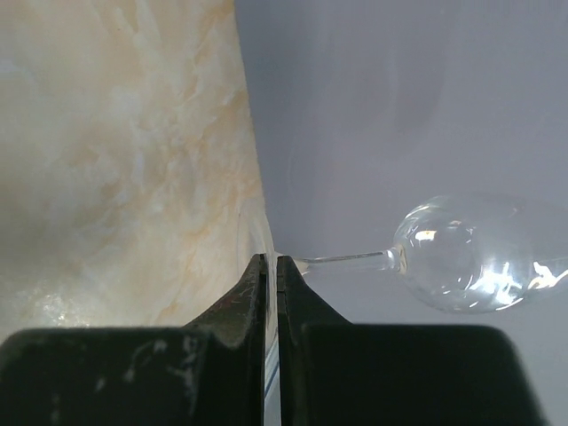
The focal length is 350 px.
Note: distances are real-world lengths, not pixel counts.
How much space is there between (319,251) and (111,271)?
282 millimetres

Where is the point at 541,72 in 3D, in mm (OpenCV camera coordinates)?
(147, -82, 195)

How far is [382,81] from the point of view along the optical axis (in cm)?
23.4

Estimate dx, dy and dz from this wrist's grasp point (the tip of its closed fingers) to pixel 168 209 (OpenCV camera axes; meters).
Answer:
(-0.055, -0.023, 0.028)

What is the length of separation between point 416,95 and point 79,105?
0.659 feet

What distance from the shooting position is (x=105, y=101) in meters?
0.126

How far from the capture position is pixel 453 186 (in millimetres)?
273

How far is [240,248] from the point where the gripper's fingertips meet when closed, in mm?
129

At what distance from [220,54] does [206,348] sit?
0.603ft

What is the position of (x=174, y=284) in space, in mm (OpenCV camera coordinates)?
(-63, 39, 199)

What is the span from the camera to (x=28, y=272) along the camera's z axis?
0.375ft

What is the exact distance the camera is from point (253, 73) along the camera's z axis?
0.824 feet

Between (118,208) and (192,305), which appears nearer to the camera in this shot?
(118,208)

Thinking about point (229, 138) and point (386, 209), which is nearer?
point (229, 138)

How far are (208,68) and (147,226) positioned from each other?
0.282ft

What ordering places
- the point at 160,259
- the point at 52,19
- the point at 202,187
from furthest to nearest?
1. the point at 202,187
2. the point at 160,259
3. the point at 52,19

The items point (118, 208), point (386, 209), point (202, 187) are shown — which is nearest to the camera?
point (118, 208)

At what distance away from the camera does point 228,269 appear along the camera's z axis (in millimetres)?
264

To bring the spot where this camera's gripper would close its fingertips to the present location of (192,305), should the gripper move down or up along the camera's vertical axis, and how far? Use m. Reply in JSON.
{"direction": "down", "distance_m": 0.038}

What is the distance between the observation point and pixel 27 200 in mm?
108

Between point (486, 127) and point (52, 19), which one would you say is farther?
point (486, 127)

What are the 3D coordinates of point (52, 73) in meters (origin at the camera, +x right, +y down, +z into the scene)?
(-0.071, -0.044, 0.106)

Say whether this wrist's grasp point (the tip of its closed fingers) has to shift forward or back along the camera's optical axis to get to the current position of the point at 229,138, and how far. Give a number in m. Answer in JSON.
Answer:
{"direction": "forward", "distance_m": 0.068}

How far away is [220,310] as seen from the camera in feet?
0.299

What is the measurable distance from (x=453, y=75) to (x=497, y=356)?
0.225 m

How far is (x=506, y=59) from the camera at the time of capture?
19.7cm

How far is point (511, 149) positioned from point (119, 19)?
0.242 metres
